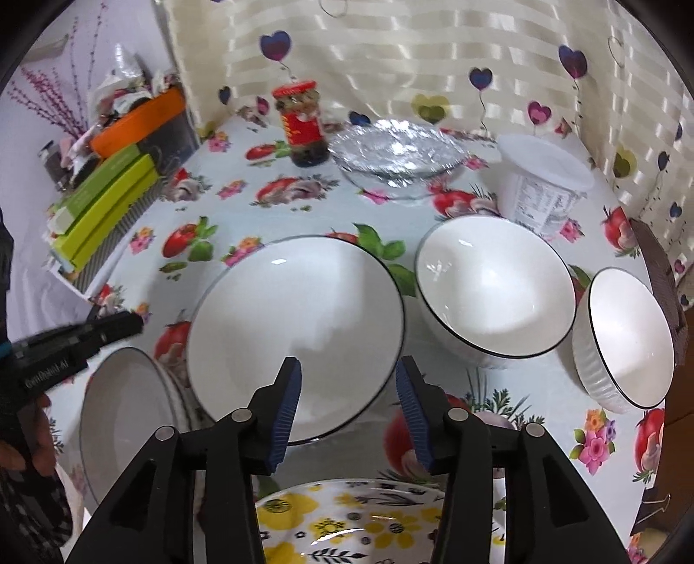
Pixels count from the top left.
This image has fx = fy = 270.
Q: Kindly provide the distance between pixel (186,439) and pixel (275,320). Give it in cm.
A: 16.9 centimetres.
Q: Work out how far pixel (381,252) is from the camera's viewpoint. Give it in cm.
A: 25.7 centimetres.
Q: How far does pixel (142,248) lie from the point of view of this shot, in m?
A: 0.346 metres.
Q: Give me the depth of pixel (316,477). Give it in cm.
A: 15.2 centimetres.
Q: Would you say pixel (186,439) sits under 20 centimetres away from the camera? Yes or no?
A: Yes.
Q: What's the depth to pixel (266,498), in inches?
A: 4.3 inches.
